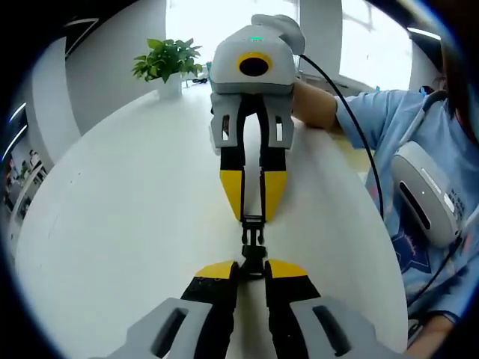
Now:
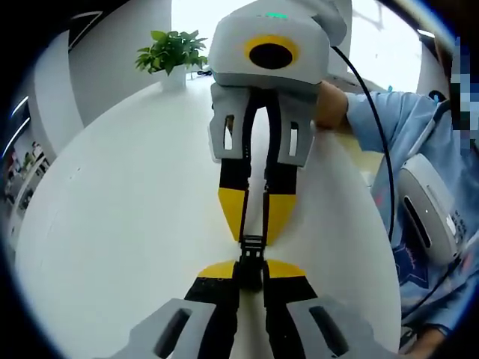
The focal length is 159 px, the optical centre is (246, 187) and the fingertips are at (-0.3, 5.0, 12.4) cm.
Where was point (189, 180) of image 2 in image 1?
[190, 178]
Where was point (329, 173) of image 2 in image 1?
[321, 164]
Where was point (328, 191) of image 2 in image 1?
[321, 180]
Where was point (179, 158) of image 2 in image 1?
[178, 160]
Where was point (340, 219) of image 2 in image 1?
[335, 205]
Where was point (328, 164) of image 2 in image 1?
[320, 156]
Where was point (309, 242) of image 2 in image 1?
[305, 226]
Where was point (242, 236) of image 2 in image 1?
[243, 215]
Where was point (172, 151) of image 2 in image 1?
[172, 153]
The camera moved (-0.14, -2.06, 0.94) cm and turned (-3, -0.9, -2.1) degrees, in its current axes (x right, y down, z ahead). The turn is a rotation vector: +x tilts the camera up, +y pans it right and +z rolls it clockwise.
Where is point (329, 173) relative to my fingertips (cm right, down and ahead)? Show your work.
Match in image 1: (321, 164)
Lens distortion: small
With the camera's turn undone = (321, 164) rotated by (3, 0.9, 2.1) degrees = (326, 158)
Parallax in y = 158 - 173 = -15 px
Pixels from centre = 158 - 187 = -29 px
Depth = (focal length · move down - pixels from centre · move ahead) / parallax = (159 · (-2.06) - (-29) · 0.94) / (-15) = (-327.54 - (-27.26)) / (-15) = -300.28 / (-15) = 20.0 cm
Right of the camera ≈ 11.6 cm
Down from the camera ≈ -1.9 cm
From the fingertips = (right, down, depth) - fingertips = (11.6, -1.9, 20.0) - (-0.3, 5.0, 12.4) = (11.9, -6.9, 7.6) cm
Is that point where the fingertips would close? no
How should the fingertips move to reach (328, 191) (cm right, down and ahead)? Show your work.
Match in image 1: (321, 180)
Lens distortion: small
With the camera's turn undone = (321, 180) rotated by (3, 0.9, 2.1) degrees = (325, 174)
Parallax in y = 174 - 191 = -17 px
Pixels from centre = 174 - 187 = -13 px
Depth = (focal length · move down - pixels from centre · move ahead) / parallax = (159 · (-2.06) - (-13) · 0.94) / (-17) = (-327.54 - (-12.22)) / (-17) = -315.32 / (-17) = 18.5 cm
Right of the camera ≈ 10.5 cm
Down from the camera ≈ 0.4 cm
From the fingertips = (right, down, depth) - fingertips = (10.5, 0.4, 18.5) - (-0.3, 5.0, 12.4) = (10.8, -4.6, 6.1) cm
Is that point where the fingertips would close? no
